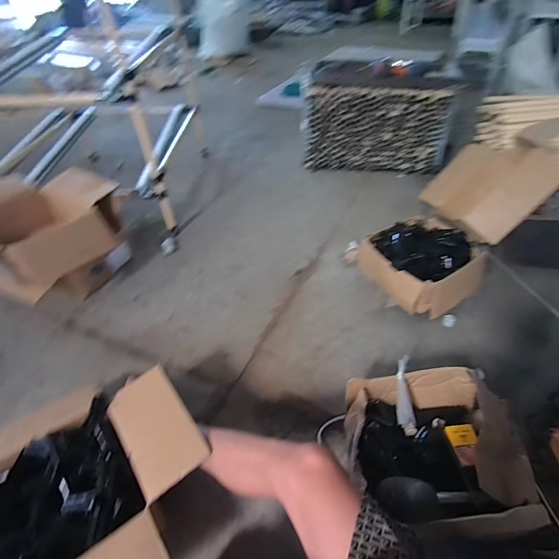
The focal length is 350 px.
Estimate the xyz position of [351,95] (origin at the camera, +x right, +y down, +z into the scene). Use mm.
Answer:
(330, -835, 1617)

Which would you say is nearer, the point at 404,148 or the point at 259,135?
the point at 404,148

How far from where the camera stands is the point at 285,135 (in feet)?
6.977

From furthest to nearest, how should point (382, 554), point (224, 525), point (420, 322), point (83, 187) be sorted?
point (83, 187) → point (420, 322) → point (224, 525) → point (382, 554)

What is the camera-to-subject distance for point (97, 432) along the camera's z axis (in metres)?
0.724

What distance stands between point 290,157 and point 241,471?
175.2cm

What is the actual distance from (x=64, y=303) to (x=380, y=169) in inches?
61.00

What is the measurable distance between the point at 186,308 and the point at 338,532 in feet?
2.850

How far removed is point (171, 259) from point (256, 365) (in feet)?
2.037

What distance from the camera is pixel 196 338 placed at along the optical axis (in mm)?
1085

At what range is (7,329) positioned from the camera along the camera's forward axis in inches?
45.67

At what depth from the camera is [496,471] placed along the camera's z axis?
2.083 ft

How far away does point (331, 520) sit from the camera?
49.8 centimetres

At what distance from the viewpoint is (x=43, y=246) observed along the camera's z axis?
1082 millimetres

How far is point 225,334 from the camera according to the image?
3.552 feet

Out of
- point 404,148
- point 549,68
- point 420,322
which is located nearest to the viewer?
point 420,322

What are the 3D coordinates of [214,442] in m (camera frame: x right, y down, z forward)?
(-0.131, 0.329, 0.688)

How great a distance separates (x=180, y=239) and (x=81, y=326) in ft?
1.720

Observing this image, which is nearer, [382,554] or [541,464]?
[382,554]

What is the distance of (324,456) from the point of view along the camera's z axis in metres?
0.544

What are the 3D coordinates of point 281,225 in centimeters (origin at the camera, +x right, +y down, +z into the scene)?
(1.0, -23.7, 157.1)

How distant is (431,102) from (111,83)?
129.1 cm

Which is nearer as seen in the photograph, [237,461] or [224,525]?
[237,461]
